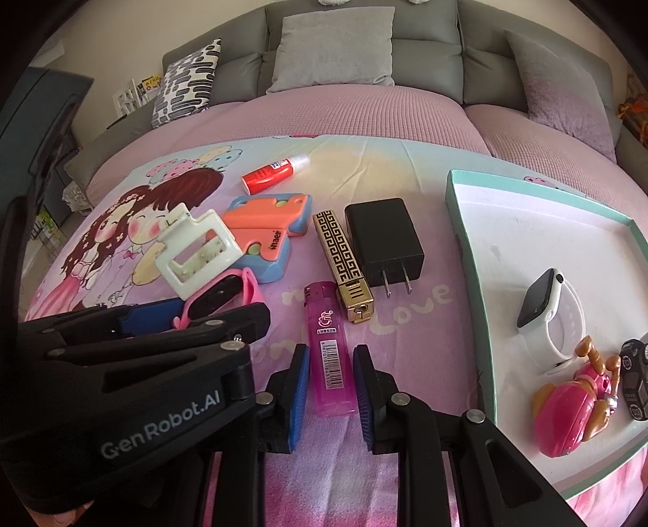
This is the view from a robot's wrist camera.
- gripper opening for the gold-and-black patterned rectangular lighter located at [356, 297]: 15 mm.
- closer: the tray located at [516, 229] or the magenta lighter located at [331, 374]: The magenta lighter.
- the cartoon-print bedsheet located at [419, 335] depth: 131 mm.
